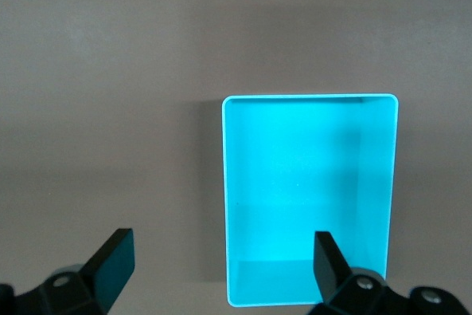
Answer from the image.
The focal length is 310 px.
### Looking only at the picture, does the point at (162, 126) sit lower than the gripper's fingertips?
No.

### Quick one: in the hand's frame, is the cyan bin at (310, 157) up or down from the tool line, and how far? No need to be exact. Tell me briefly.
It's 4 cm down in the gripper's frame.

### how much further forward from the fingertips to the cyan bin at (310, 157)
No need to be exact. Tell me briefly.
About 36 cm, forward only.

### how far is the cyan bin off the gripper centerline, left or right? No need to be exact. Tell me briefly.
Estimate: 12 cm to the right.

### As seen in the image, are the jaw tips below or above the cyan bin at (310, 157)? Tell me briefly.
In the image, the jaw tips are below the cyan bin at (310, 157).

